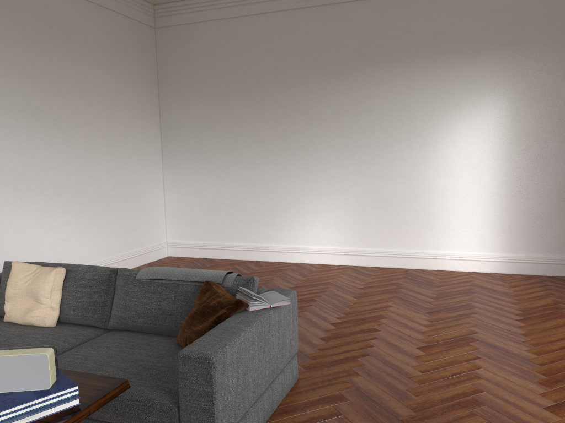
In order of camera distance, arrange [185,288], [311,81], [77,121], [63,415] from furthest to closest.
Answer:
[311,81] → [77,121] → [185,288] → [63,415]

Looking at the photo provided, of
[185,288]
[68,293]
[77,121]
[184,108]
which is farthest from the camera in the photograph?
[184,108]

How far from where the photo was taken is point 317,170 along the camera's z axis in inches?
279

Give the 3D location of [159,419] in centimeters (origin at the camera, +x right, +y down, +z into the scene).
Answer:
(-60, 96, 239)

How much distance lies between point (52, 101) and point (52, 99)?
0.03m

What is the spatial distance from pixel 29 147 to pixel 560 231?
21.1 ft

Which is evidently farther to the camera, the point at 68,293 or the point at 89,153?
the point at 89,153

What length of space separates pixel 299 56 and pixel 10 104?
377cm

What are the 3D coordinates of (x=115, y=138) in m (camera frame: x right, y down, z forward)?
(-2.35, -1.18, 6.88)

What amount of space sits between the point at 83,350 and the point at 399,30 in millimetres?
5519

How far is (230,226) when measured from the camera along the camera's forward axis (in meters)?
7.69

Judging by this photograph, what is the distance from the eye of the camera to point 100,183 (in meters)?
6.61

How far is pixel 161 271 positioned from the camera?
343 cm

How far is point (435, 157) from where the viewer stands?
256 inches

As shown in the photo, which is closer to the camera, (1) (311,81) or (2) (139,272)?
(2) (139,272)

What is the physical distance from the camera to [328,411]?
3.00 meters

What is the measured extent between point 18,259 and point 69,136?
1641 mm

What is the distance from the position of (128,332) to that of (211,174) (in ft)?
14.9

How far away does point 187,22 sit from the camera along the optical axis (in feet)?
24.5

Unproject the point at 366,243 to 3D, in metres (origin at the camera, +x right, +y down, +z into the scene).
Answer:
(1.20, 0.30, 6.97)

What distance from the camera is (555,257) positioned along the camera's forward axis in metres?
6.16

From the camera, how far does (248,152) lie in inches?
292

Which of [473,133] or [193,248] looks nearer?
[473,133]
